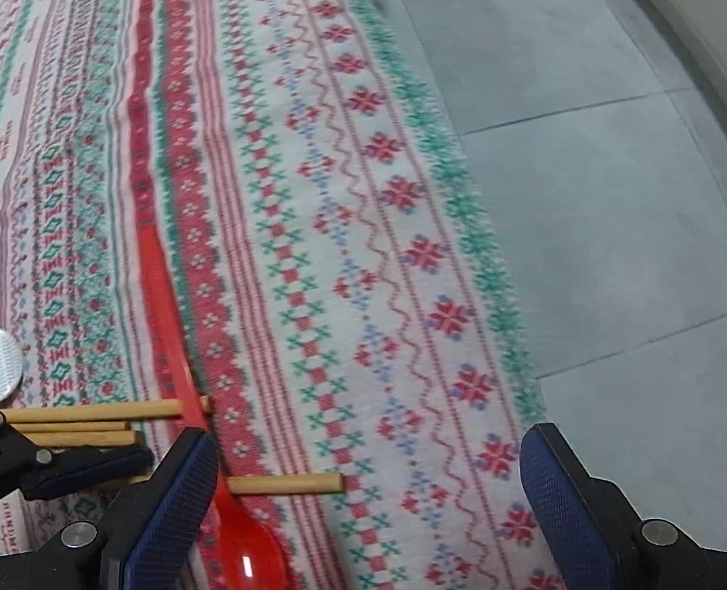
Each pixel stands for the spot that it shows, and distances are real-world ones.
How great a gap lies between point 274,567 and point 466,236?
157 mm

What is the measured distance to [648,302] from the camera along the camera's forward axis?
1.598 feet

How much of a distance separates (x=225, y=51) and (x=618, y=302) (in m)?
0.449

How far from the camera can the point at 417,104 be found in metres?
0.234

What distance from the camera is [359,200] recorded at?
0.217 m

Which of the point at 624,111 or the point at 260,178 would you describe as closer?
the point at 260,178

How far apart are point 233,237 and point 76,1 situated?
329 millimetres

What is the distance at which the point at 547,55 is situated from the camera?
596mm

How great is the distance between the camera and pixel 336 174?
0.225 metres

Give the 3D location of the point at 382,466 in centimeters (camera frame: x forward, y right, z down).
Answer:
(18.7, 0.7, 6.6)

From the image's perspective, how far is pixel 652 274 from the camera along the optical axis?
1.620 ft

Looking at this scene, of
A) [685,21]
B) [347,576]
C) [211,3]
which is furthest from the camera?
[685,21]

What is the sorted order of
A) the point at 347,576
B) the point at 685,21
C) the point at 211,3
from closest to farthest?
the point at 347,576
the point at 211,3
the point at 685,21

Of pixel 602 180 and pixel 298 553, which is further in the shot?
pixel 602 180

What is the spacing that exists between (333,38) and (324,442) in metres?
0.207

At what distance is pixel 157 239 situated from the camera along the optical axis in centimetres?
23.6

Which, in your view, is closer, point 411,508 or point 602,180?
point 411,508

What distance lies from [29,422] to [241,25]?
0.845 ft

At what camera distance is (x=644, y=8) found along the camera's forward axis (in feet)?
1.950

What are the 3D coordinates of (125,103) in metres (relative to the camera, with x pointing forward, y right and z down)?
(0.269, -0.146, -0.117)

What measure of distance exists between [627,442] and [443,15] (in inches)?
24.07

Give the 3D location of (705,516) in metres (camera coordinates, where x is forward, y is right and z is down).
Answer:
(0.411, 0.365, 0.238)

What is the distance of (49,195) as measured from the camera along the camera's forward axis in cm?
26.6
